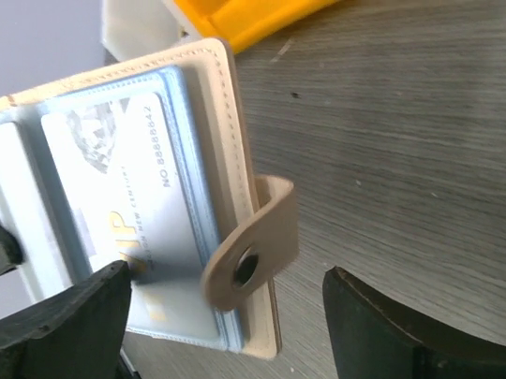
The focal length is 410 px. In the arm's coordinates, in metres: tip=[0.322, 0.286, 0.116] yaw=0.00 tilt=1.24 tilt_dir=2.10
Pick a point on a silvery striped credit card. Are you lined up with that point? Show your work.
Silvery striped credit card: at (87, 156)
Where the gripper would land if lowered vertically: (226, 271)
Offset right in the image: about -0.013 m
Offset up in the image: about 0.039 m
Image right, in the arm's axes = (cos(yaw), sin(yaw)) = (cos(0.00), sin(0.00)) = (1.000, 0.000)
Image up, in the arm's axes = (-sin(yaw), cos(yaw)) = (0.000, 1.000)
Move = offset right * image right + offset up * image up = -0.013 * (1.000, 0.000) + 0.039 * (0.000, 1.000) = (-0.013, 0.039) m
Target = tip + move = (0.322, 0.286) + (-0.013, 0.039) = (0.309, 0.325) m
Distance to move = sqrt((-0.013)^2 + 0.039^2) = 0.041 m
Lined up (within 0.02 m)? 0.041 >= 0.02, so no
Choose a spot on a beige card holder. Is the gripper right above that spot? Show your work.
Beige card holder: at (256, 208)
Where the gripper would land if lowered vertically: (226, 271)
Offset right in the image: about 0.034 m
Offset up in the image: about 0.019 m
Image right, in the arm's axes = (cos(yaw), sin(yaw)) = (cos(0.00), sin(0.00)) = (1.000, 0.000)
Image up, in the arm's axes = (-sin(yaw), cos(yaw)) = (0.000, 1.000)
Move = offset right * image right + offset up * image up = 0.034 * (1.000, 0.000) + 0.019 * (0.000, 1.000) = (0.034, 0.019) m
Target = tip + move = (0.322, 0.286) + (0.034, 0.019) = (0.356, 0.305) m
Distance to move = sqrt(0.034^2 + 0.019^2) = 0.039 m
Lined up (within 0.02 m)? 0.039 >= 0.02, so no
